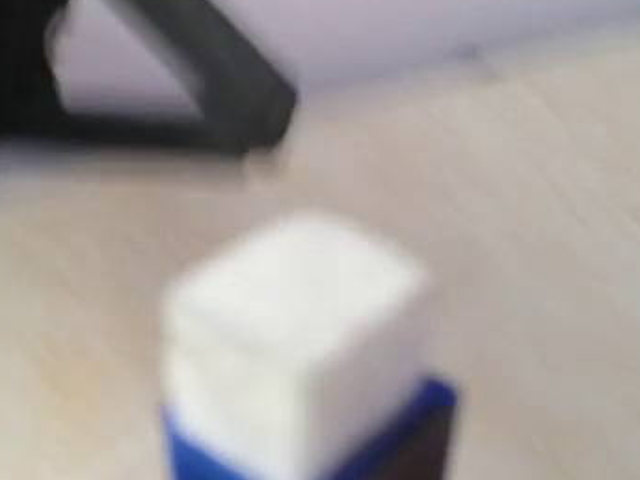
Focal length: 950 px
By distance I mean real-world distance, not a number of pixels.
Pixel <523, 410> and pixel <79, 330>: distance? 26 centimeters.
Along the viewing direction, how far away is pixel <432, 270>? 55 centimeters.
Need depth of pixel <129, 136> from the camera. 18 centimeters.
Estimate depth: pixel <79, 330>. 55 centimeters.
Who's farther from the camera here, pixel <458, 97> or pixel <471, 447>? Pixel <458, 97>.
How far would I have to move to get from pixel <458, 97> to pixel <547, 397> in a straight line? 31 centimeters.
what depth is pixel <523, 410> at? 45 centimeters.
